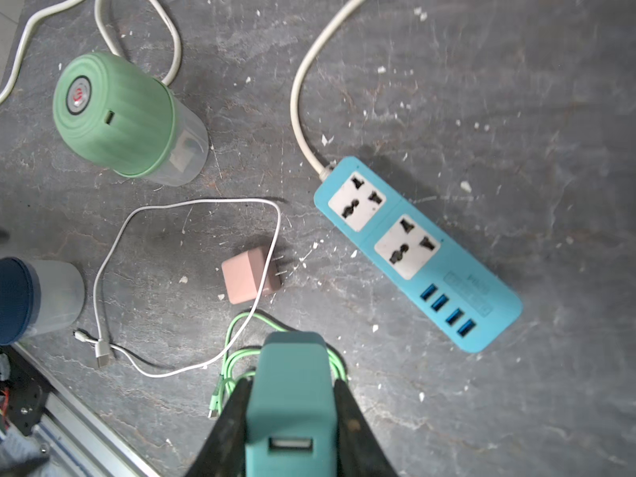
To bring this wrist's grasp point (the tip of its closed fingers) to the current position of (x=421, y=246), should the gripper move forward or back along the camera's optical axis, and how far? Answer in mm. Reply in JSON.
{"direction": "forward", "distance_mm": 107}

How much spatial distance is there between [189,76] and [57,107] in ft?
0.475

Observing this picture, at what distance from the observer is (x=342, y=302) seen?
24.4cm

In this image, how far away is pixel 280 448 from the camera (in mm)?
69

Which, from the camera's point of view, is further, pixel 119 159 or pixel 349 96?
pixel 349 96

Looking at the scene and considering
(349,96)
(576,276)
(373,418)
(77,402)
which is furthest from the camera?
(77,402)

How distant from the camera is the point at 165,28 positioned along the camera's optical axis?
31.7 cm

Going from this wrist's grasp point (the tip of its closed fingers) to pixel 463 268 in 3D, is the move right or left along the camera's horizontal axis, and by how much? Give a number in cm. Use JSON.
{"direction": "right", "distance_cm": 10.7}

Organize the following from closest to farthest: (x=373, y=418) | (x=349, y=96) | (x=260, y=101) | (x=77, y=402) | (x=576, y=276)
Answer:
(x=576, y=276)
(x=373, y=418)
(x=349, y=96)
(x=260, y=101)
(x=77, y=402)

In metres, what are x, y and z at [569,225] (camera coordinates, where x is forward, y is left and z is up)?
(0.208, -0.179, 0.009)

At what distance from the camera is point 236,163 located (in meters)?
0.280

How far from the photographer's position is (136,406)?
293mm

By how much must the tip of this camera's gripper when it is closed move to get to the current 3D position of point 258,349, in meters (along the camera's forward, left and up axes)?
(0.155, 0.050, -0.048)

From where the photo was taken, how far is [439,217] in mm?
229

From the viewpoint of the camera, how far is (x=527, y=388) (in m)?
0.207

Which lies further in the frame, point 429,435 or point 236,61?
point 236,61

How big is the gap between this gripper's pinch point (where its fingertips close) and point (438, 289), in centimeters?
13.9

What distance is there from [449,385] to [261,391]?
7.85 inches

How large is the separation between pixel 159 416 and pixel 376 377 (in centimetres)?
24.4

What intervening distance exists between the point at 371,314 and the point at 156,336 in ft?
0.794

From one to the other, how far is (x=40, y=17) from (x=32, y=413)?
0.542 m

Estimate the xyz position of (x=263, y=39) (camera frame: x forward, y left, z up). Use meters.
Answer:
(0.281, 0.059, 0.198)

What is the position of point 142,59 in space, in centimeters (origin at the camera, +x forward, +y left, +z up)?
(32.4, 22.6, 21.4)

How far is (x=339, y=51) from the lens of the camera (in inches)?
10.20

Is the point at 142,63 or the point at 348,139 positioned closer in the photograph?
the point at 348,139

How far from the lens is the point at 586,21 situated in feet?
0.703

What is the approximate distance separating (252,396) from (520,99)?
268mm
